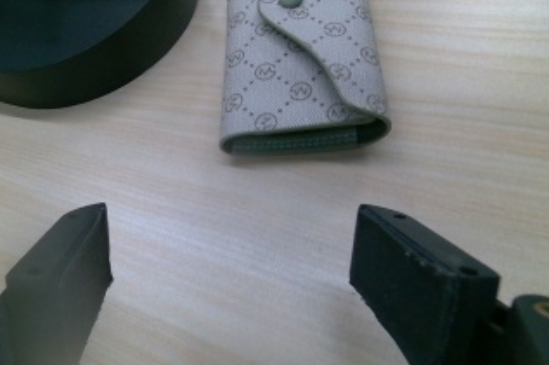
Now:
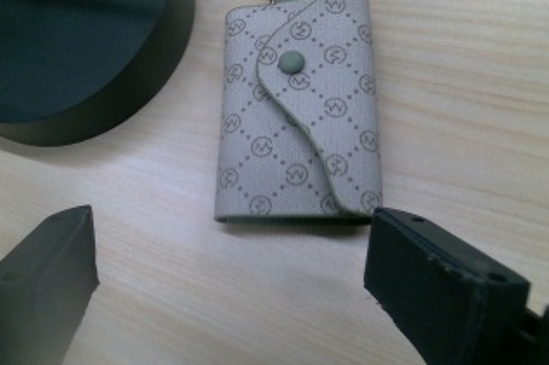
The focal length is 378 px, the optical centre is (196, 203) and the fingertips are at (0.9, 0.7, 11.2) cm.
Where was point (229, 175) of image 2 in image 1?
[234, 100]
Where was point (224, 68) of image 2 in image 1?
[227, 20]
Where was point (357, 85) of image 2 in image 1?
[354, 13]
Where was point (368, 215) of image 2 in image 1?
[375, 115]
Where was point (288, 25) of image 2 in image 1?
out of view
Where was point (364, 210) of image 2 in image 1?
[371, 109]
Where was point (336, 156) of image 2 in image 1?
[339, 65]
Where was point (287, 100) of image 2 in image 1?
[288, 27]
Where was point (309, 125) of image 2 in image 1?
[310, 42]
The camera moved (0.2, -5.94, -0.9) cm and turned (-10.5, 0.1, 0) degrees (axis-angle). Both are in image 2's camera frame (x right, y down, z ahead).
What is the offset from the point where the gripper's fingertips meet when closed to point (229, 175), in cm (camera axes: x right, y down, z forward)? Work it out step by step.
Match in image 1: (234, 100)
Lens distortion: small
Corrected for the turn = (234, 100) rotated by (10.5, -0.1, 0) degrees = (236, 21)
Shift in y = 21 - 175 = -154 px
Pixels from centre = 21 - 203 = -182 px
Depth = (focal length * move down - pixels from centre * move ahead) / shift = (378 * (-5.94) - (-182) * (-0.9)) / (-154) = (-2245.32 - 163.8) / (-154) = -2409.12 / (-154) = 15.6 cm
Right of the camera = (x - centre x) * depth / focal length = (229 - 196) * 15.6 / 378 = 1.4 cm
Down from the camera = (y - centre y) * depth / focal length = (175 - 203) * 15.6 / 378 = -1.2 cm
From the fingertips = (right, down, depth) - fingertips = (1.4, -1.2, 15.6) - (0.9, 0.7, 11.2) = (0.5, -1.9, 4.4) cm
Would the fingertips close on that exact spot? no
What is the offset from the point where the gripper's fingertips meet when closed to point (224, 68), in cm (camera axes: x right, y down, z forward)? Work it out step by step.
Match in image 1: (227, 20)
Lens distortion: small
Corrected for the turn = (227, 20) rotated by (10.5, -0.1, 0) degrees = (230, -75)
Shift in y = -75 - 68 = -143 px
Pixels from centre = -75 - 203 = -278 px
Depth = (focal length * move down - pixels from centre * move ahead) / shift = (378 * (-5.94) - (-278) * (-0.9)) / (-143) = (-2245.32 - 250.2) / (-143) = -2495.52 / (-143) = 17.5 cm
Right of the camera = (x - centre x) * depth / focal length = (224 - 196) * 17.5 / 378 = 1.3 cm
Down from the camera = (y - centre y) * depth / focal length = (68 - 203) * 17.5 / 378 = -6.2 cm
From the fingertips = (right, down, depth) - fingertips = (1.3, -6.2, 17.5) - (0.9, 0.7, 11.2) = (0.4, -6.9, 6.3) cm
Would the fingertips close on that exact spot? no
